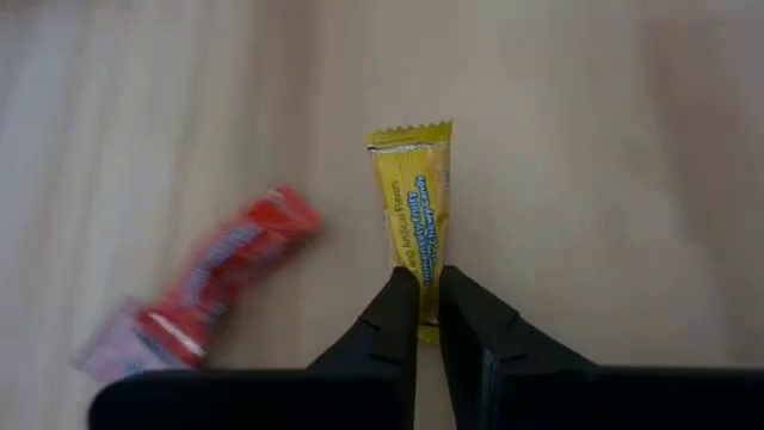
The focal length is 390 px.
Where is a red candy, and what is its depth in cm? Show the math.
Position in the image: (204, 293)
Endpoints: (159, 348), (300, 197)
Apparent span = sqrt((300 - 159)**2 + (348 - 197)**2) = 207 px
Actual span ~ 5.8 cm
Distance from the camera = focal length * actual span / apparent span = 390 * 5.8 / 207 = 10.9 cm
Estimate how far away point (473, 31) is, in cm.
12.7
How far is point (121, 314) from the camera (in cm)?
11.4
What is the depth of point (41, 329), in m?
0.126
